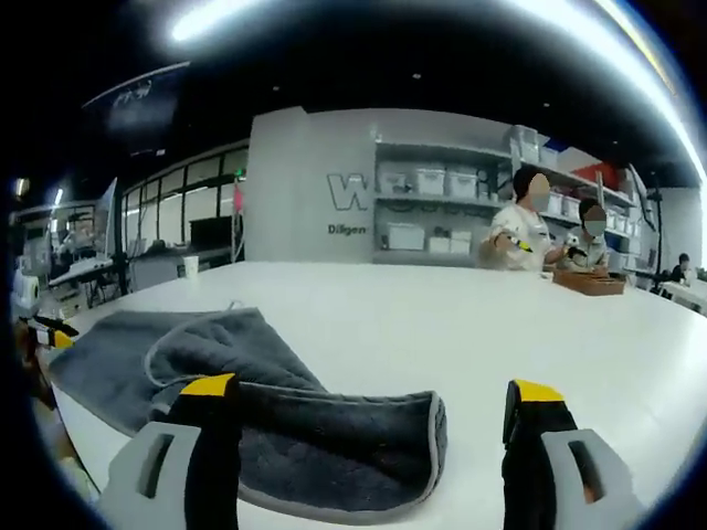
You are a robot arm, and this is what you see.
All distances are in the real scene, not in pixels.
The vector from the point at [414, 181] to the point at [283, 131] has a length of 1.86m.
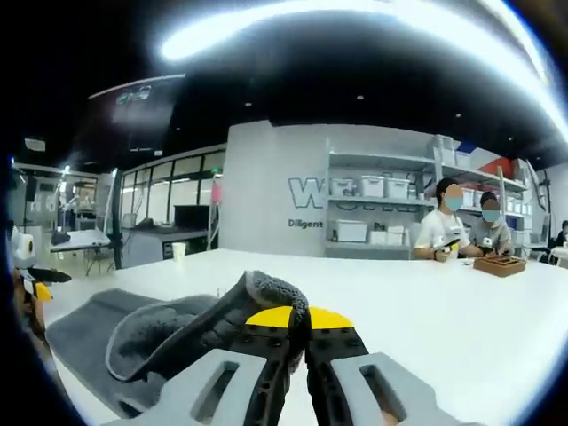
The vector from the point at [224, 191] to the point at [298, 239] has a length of 1.41m.
